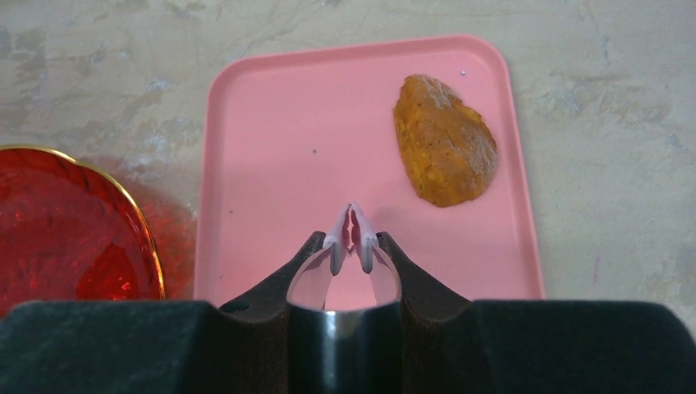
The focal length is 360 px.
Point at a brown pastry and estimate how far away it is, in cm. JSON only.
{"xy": [443, 135], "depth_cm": 22.7}
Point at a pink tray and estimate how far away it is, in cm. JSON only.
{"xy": [300, 155], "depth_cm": 26.0}
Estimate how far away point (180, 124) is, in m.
0.279
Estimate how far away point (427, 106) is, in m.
0.236
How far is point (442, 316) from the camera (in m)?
0.068
